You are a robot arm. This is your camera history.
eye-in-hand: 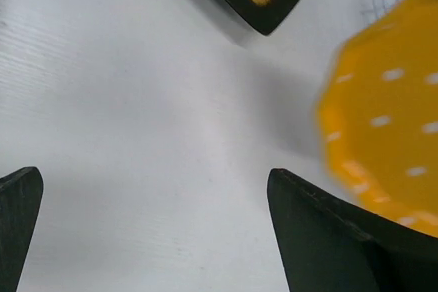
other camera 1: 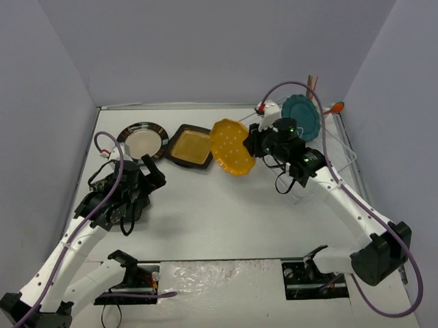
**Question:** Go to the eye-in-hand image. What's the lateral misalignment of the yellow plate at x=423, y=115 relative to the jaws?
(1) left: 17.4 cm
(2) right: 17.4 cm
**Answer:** 2

